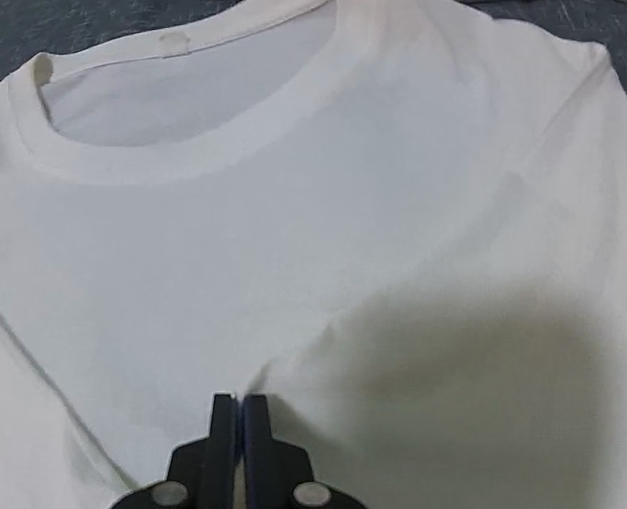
Camera distance of the surface at (540, 467)?
1) 4.2 inches 2) 1.2 inches 3) 2.3 inches
1

is the camera less than 3 inches away from the surface at (447, 193)
1) No 2) Yes
1

Estimate the distance from the camera to the surface at (126, 16).
1) 18.9 inches 2) 39.5 inches 3) 9.0 inches 4) 4.3 inches
3

Find the distance between the surface at (225, 379) and the camera.
1) 5.1 inches 2) 10.3 inches 3) 2.5 inches
1

What's the spatial distance between the surface at (447, 193) and the surface at (152, 118)?
1) 2.4 inches 2) 21.6 inches 3) 5.0 inches 4) 10.4 inches
3

